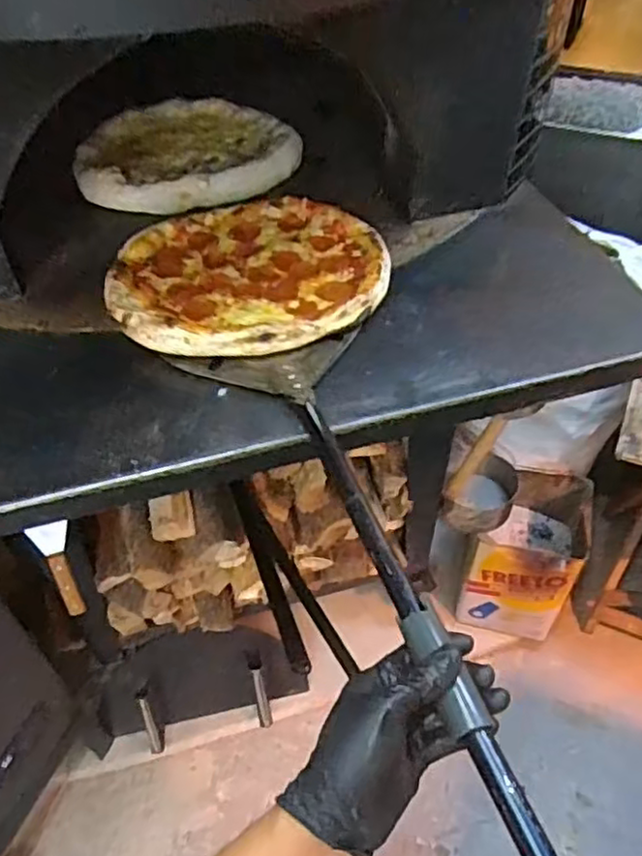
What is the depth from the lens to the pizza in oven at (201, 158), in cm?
90.0
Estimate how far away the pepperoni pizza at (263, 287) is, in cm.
71.9
